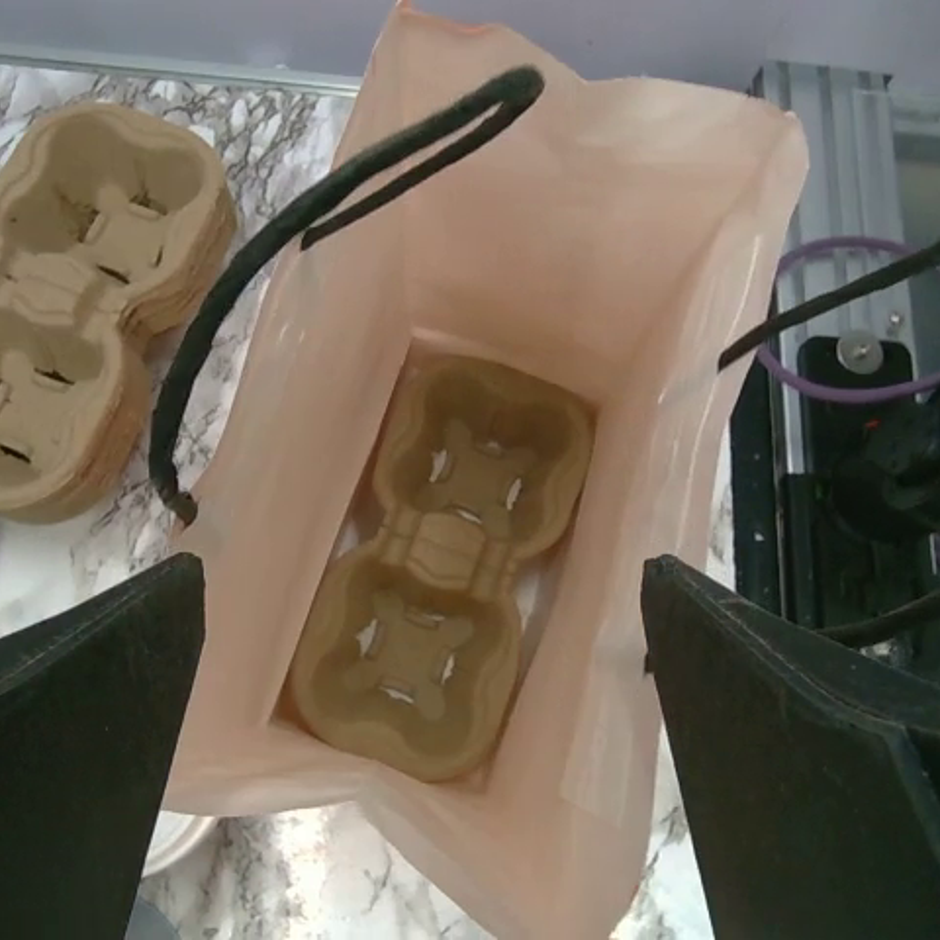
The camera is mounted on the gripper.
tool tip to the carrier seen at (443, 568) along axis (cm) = 12.9
